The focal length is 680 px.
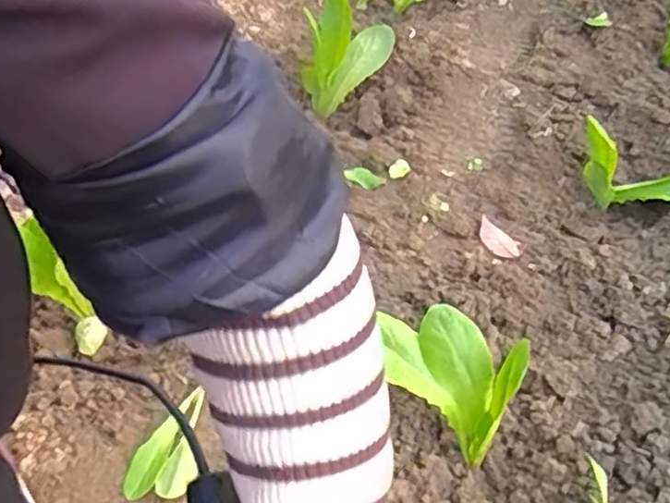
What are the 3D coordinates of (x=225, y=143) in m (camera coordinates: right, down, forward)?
(-0.033, -0.032, 0.203)

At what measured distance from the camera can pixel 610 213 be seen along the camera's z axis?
72.7 cm

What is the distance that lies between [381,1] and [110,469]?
32.11 inches

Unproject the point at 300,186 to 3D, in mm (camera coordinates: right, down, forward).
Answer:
(-12, -22, 230)

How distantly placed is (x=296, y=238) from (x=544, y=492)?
352 millimetres

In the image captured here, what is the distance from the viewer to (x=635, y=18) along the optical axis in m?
0.977

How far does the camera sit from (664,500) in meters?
0.461

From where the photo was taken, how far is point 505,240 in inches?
25.75

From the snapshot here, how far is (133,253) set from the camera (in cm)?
21.5

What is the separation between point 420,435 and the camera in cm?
52.1

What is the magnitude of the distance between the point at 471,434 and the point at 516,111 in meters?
0.450

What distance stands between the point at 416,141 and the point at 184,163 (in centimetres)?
59.8

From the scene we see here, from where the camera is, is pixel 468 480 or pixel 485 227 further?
pixel 485 227

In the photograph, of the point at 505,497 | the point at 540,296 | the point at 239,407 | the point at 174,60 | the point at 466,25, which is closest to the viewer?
the point at 174,60

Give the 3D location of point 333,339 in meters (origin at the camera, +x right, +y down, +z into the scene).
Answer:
(-0.001, 0.032, 0.249)

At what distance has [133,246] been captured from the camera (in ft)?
0.701

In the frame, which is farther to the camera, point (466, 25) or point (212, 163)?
point (466, 25)

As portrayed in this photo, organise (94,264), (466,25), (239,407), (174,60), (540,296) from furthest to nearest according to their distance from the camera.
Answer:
(466,25) > (540,296) > (239,407) > (94,264) > (174,60)

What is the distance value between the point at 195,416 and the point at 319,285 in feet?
1.043

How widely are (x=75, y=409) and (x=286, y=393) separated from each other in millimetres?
349

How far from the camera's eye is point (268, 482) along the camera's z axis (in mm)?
258

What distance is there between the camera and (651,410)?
1.667ft

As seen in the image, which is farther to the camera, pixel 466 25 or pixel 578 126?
pixel 466 25
